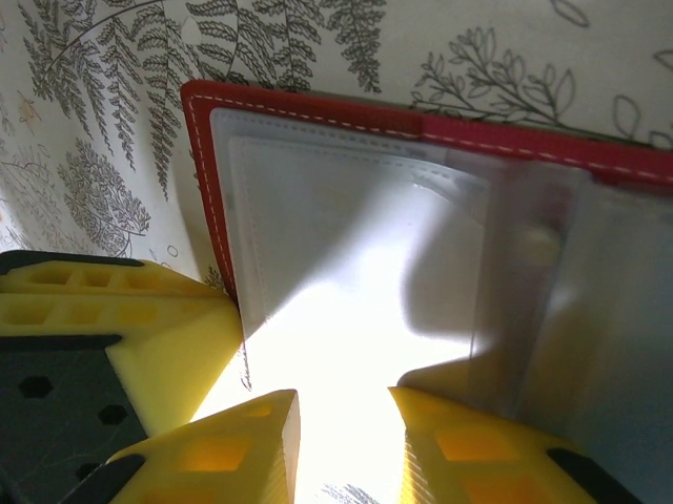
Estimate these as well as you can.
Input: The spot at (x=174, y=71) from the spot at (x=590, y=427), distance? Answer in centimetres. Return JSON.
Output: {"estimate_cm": 11.8}
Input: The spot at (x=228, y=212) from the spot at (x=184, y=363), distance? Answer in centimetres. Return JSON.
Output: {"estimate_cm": 4.1}
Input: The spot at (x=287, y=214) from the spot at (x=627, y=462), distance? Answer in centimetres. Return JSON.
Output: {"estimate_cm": 7.8}
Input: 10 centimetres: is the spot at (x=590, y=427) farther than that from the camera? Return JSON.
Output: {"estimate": false}
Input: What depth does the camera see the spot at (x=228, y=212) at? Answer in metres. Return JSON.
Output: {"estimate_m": 0.105}
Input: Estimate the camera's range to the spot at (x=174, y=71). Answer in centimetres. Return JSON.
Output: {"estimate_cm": 10.3}
